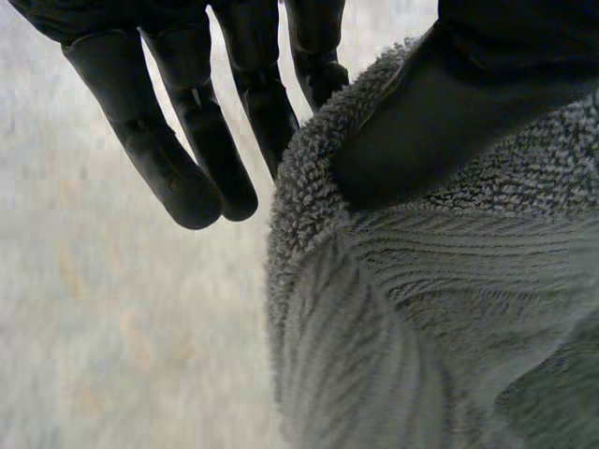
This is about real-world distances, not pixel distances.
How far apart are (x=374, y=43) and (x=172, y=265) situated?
60.2 centimetres

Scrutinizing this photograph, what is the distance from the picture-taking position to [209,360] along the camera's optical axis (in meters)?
0.533

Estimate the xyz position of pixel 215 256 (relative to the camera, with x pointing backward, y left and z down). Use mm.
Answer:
(-562, 129, 45)

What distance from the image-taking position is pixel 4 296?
49.4 cm

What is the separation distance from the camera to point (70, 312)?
1.654ft

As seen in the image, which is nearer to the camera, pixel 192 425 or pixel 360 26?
pixel 192 425

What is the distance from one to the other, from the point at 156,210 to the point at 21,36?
0.364 m

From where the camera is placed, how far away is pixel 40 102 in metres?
0.566

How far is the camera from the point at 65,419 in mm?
476

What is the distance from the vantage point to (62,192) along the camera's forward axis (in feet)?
1.770

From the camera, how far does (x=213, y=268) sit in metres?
0.557

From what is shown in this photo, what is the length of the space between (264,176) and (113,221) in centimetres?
24.0

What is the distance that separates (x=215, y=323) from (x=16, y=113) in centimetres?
44.1

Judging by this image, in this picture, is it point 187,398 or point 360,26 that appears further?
point 360,26

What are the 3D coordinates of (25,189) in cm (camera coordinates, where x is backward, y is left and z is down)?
(-53.1, 40.1, -5.6)

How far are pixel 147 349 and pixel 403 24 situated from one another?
809 mm

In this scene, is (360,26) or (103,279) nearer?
(103,279)

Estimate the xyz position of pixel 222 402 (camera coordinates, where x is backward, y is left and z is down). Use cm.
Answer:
(-52.5, 11.2, 25.2)

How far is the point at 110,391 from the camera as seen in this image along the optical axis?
0.494m

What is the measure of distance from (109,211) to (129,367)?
22.6cm

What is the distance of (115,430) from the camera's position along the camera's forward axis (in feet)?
1.597
